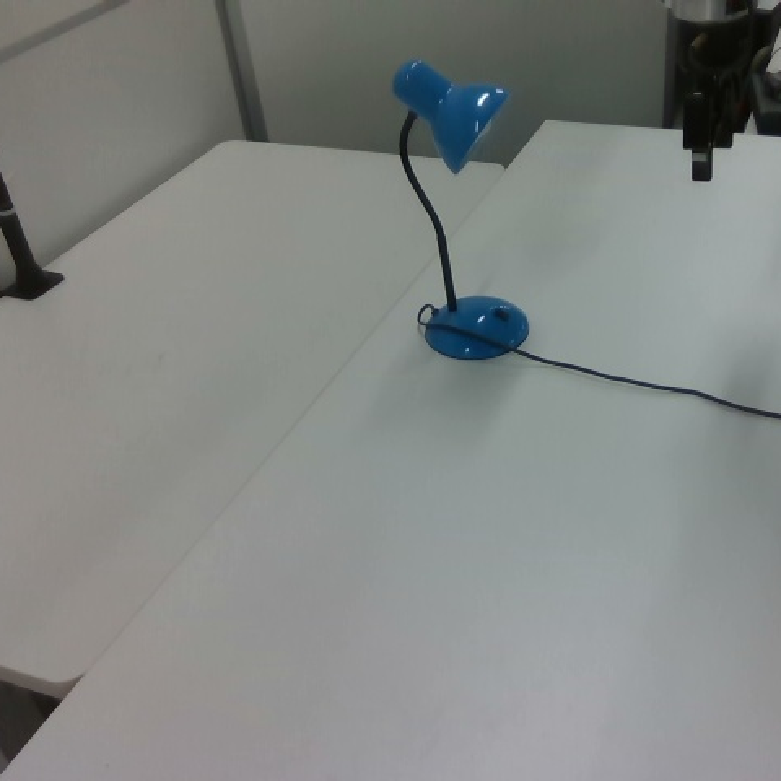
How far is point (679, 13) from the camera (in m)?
1.025
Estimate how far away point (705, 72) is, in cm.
104.6
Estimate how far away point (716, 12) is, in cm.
100.2
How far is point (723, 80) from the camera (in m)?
1.084
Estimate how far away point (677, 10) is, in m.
1.025
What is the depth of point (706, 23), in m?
1.022
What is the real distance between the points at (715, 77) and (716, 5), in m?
0.075
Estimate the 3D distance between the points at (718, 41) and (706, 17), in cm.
3.1
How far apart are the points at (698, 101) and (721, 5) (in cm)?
9.5
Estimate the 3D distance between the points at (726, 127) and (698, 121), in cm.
12.6
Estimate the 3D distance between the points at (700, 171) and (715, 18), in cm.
16.2
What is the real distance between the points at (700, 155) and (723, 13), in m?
0.148
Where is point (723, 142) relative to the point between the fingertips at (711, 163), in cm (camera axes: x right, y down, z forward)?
1.9, -3.1, 2.6
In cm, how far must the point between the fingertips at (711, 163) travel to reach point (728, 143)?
4.5
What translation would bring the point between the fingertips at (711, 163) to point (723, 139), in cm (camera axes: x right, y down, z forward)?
1.9, -3.4, 2.4
